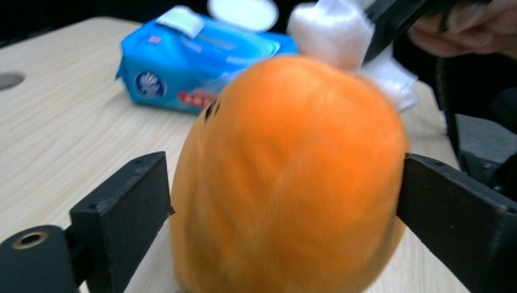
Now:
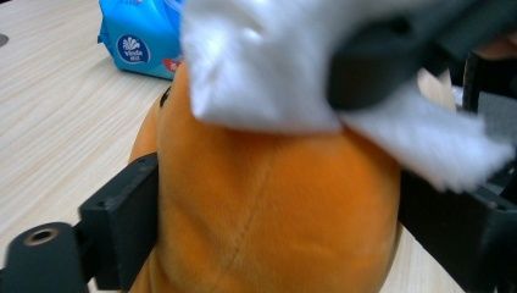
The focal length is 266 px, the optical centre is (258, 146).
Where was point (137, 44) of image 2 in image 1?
[154, 80]
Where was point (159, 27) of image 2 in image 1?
[176, 64]
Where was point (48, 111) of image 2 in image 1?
[69, 144]
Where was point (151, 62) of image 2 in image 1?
[167, 96]
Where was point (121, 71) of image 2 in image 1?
[136, 104]
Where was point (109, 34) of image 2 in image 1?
[127, 71]
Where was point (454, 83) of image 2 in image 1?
[440, 108]
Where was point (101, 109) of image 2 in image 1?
[121, 140]
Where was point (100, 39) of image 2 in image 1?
[118, 76]
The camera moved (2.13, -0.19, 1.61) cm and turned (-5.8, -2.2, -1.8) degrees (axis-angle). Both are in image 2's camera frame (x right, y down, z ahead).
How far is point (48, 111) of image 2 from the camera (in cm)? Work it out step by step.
Match in image 1: (69, 144)
Lens distortion: small
Corrected for the turn = (69, 144) rotated by (5.8, 2.2, 1.8) degrees = (83, 112)
Parallax in x = 83 − 48 = 35 px
Pixels from centre = 83 − 258 = -175 px
Depth = (focal length × move right − pixels from centre × move ahead) ÷ parallax = (266 × 2.13 − (-175) × 1.61) ÷ 35 = (566.58 − (-281.75)) ÷ 35 = 848.33 ÷ 35 = 24.2 cm
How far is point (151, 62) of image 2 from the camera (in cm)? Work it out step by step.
Match in image 1: (167, 96)
Lens distortion: small
Corrected for the turn = (167, 96) rotated by (5.8, 2.2, 1.8) degrees = (178, 66)
Parallax in x = 178 − 151 = 27 px
Pixels from centre = 178 − 258 = -80 px
Depth = (focal length × move right − pixels from centre × move ahead) ÷ parallax = (266 × 2.13 − (-80) × 1.61) ÷ 27 = (566.58 − (-128.8)) ÷ 27 = 695.38 ÷ 27 = 25.8 cm
